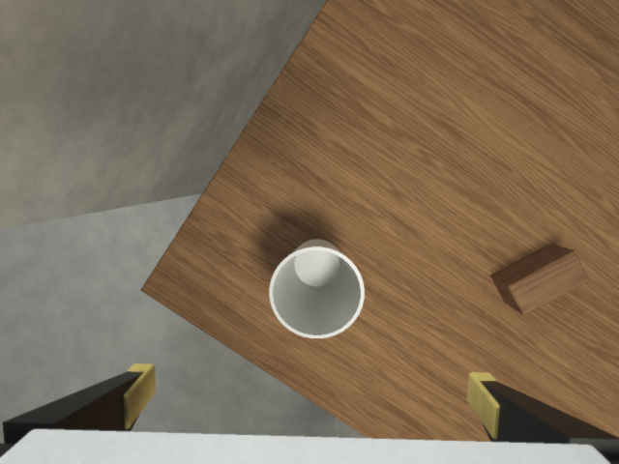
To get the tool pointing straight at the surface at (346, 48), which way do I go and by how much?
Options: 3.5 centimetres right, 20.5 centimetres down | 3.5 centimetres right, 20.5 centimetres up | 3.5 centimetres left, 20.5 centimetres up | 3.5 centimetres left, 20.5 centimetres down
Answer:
3.5 centimetres right, 20.5 centimetres up
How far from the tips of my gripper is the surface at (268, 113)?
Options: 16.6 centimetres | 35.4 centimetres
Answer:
35.4 centimetres
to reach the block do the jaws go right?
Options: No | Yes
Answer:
Yes
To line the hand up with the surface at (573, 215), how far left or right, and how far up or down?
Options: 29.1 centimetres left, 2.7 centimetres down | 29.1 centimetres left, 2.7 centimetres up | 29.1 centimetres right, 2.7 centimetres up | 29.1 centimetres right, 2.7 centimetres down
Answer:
29.1 centimetres right, 2.7 centimetres up
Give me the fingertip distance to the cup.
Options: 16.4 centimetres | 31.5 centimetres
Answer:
31.5 centimetres
